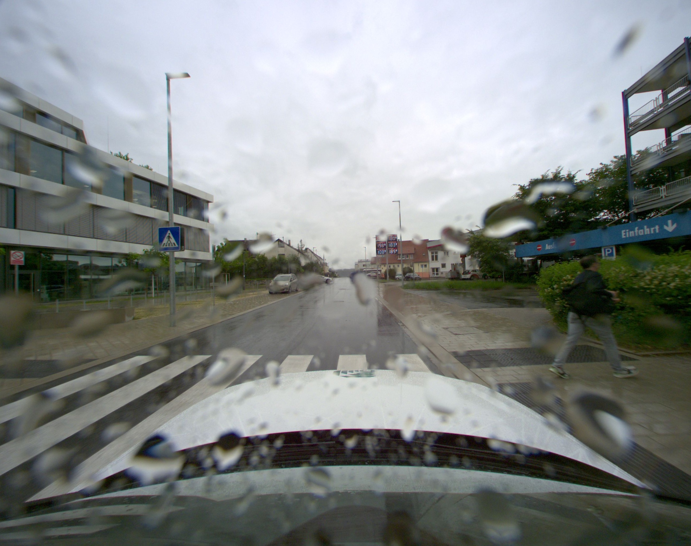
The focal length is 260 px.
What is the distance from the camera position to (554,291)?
356cm

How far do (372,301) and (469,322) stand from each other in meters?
36.2

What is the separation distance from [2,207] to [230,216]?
23.5 meters

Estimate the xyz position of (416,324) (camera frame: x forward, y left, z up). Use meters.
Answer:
(7.51, -1.92, -1.52)

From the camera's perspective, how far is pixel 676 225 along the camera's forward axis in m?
11.3

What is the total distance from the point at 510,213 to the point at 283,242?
4625 cm

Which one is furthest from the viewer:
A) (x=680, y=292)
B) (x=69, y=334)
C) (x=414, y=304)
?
(x=414, y=304)

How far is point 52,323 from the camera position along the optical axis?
8077 mm

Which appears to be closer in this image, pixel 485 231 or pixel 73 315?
pixel 73 315

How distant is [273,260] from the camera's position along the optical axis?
54.2m

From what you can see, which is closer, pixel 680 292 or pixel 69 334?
pixel 680 292

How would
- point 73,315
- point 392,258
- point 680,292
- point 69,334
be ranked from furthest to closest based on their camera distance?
point 392,258 → point 73,315 → point 69,334 → point 680,292

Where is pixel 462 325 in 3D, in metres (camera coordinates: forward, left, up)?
(6.96, -3.02, -1.44)

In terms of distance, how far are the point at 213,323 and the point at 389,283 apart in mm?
28497

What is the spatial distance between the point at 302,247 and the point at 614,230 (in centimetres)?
6925

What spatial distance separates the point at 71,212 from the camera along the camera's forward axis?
22.4 metres

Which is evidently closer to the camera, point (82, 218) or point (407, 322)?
point (407, 322)

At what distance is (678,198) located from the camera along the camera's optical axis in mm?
16940

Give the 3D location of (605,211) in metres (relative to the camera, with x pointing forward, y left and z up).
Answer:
(23.35, -23.00, 5.35)

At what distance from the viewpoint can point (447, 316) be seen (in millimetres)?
8376

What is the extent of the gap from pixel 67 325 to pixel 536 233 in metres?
28.8

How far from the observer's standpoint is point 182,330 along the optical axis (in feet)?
24.2

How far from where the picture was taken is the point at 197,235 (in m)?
8.34
